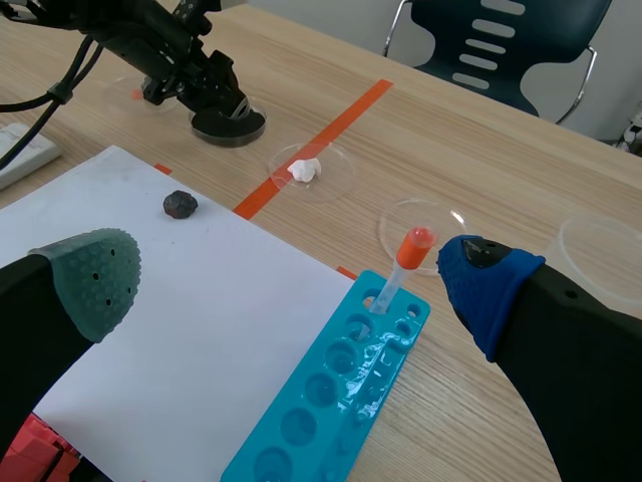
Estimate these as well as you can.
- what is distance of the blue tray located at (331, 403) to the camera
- About 0.208m
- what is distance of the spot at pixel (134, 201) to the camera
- About 0.369m
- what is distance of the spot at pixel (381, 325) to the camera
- About 0.239m
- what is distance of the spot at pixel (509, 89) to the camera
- About 1.127m
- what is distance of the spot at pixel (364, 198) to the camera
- About 0.406m
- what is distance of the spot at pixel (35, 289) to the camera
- About 0.076m
